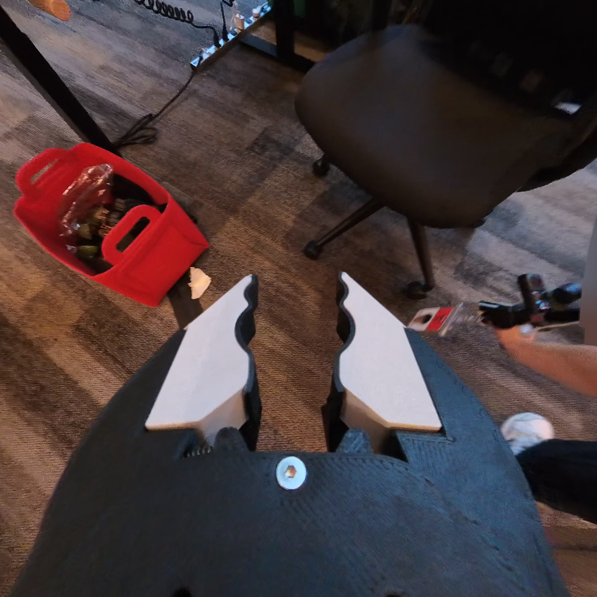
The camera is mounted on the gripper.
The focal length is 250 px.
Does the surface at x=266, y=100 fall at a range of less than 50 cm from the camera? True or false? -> false
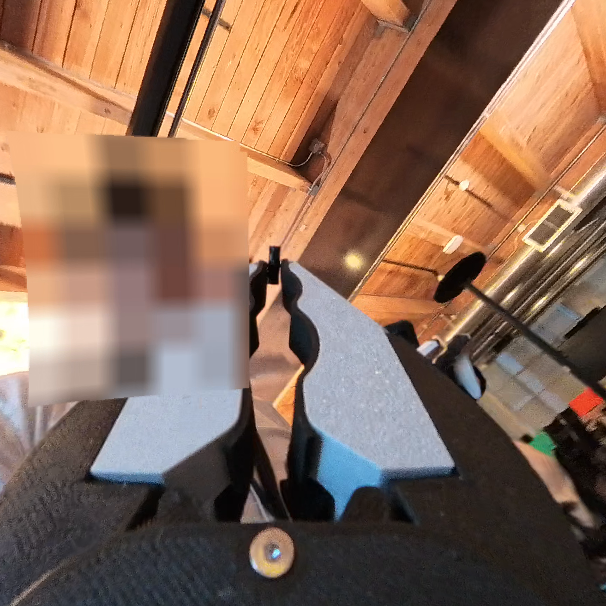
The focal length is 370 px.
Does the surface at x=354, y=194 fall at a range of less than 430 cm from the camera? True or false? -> true
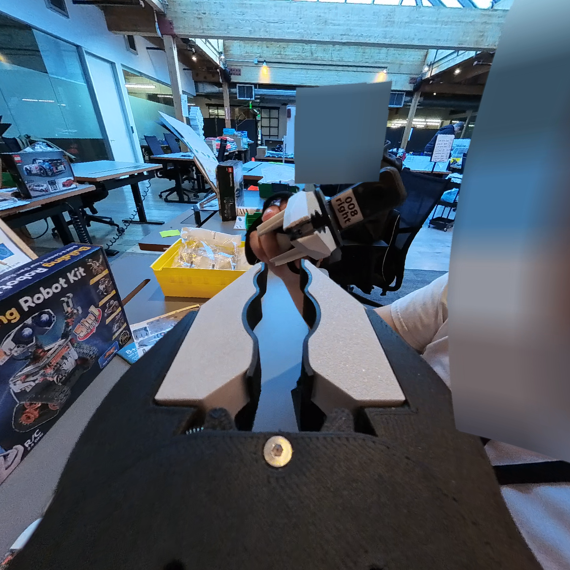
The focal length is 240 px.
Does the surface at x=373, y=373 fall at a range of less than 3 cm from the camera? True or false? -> false
